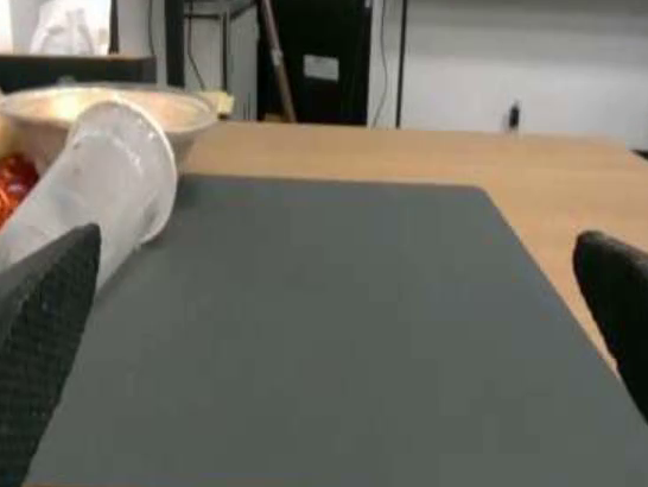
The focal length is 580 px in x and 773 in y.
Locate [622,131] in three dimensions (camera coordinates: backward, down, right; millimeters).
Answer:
(-2998, -426, 1500)

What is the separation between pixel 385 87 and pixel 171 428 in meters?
2.735

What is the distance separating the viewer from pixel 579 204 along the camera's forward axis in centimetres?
55.8

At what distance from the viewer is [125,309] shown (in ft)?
1.169

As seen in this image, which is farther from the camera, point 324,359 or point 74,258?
point 324,359

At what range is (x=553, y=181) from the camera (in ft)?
2.023

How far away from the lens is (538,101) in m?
2.965

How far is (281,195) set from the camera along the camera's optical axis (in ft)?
1.802

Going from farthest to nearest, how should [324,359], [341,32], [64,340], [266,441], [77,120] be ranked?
[341,32], [77,120], [324,359], [266,441], [64,340]

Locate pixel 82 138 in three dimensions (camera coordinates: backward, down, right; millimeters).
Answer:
(-377, -53, -162)

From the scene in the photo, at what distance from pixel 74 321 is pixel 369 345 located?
0.248 m

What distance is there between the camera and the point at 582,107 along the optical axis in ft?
9.768

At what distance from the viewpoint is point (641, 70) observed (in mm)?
2930

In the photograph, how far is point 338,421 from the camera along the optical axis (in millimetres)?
277

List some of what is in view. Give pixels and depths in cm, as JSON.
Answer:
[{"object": "dark grey mat", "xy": [331, 310], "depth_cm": 36.5}]

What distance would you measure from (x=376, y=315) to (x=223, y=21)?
160.2 cm

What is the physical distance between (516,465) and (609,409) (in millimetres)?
67

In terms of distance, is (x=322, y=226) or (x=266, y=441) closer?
(x=266, y=441)
